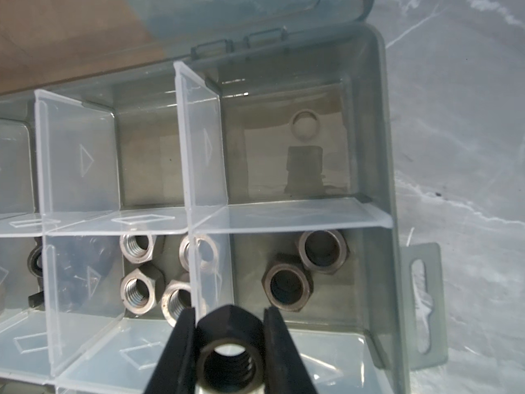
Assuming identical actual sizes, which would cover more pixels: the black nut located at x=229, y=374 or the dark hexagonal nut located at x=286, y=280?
The black nut.
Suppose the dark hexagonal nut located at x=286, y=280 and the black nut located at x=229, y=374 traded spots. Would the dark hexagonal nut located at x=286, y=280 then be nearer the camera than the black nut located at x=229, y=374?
Yes.
